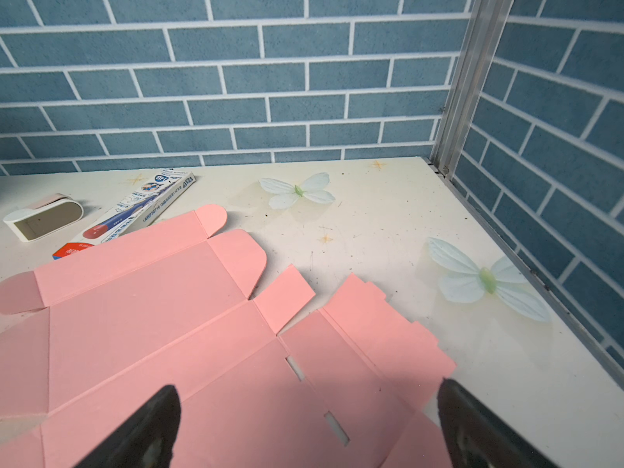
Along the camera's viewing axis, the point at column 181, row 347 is 19.2 centimeters out.
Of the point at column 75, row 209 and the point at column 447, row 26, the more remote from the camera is the point at column 447, row 26.
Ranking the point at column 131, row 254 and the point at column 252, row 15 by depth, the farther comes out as the point at column 252, row 15.
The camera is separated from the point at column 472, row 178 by 43.1 centimeters.
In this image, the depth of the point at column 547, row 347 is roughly 20.2 centimeters.
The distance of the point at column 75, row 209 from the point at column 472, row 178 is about 56.1 centimeters.
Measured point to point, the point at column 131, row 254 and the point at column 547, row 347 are 36.8 centimeters apart.
